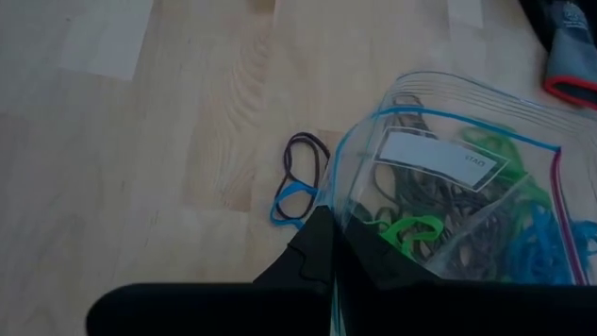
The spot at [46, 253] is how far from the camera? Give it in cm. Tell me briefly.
The camera is 16.1 centimetres from the spot at [46, 253].
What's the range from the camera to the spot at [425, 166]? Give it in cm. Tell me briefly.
Around 24.4 centimetres.
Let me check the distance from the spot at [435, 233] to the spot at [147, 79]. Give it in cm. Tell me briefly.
It comes to 22.9 centimetres.
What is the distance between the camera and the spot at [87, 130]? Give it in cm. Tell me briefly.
I'd estimate 18.3 centimetres.
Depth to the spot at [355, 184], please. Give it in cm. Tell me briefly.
22.3 centimetres.
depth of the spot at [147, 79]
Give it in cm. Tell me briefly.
It's about 20.1 centimetres away.
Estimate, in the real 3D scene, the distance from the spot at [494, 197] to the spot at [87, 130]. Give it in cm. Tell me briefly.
I get 30.1 centimetres.
